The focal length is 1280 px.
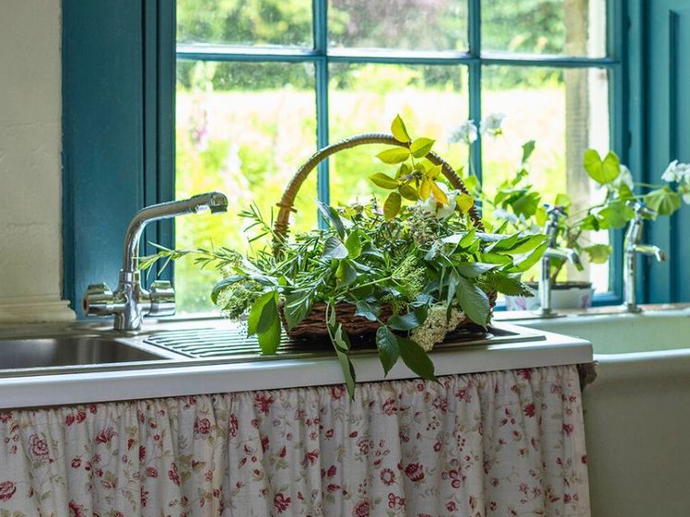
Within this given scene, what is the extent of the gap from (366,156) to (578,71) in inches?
22.9

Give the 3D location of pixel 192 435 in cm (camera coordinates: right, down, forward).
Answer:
(-20, 23, 167)

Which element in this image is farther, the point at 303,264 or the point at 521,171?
the point at 521,171

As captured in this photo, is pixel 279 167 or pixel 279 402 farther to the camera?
pixel 279 167

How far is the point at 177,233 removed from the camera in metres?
2.51

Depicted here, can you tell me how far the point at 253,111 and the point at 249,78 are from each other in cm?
7

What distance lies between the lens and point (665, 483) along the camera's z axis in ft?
6.52

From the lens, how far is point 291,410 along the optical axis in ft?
5.63

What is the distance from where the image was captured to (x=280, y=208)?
6.92ft

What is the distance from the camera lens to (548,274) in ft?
8.26

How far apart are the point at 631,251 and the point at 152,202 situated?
0.97 metres

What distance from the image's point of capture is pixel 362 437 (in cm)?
174

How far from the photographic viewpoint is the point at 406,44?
2713 millimetres

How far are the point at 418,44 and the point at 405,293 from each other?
1044 millimetres

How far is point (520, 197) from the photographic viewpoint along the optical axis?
2.56 metres

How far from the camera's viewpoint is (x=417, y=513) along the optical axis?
180cm

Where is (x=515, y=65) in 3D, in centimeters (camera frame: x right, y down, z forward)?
(38, -42, 280)

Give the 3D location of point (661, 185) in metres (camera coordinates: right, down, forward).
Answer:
(0.72, -0.17, 2.88)

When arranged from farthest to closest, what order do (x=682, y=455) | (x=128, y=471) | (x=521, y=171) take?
1. (x=521, y=171)
2. (x=682, y=455)
3. (x=128, y=471)

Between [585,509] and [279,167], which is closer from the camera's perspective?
[585,509]

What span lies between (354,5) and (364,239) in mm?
919

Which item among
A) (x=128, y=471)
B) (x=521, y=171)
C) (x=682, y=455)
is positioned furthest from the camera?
(x=521, y=171)

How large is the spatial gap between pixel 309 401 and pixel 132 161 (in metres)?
0.77
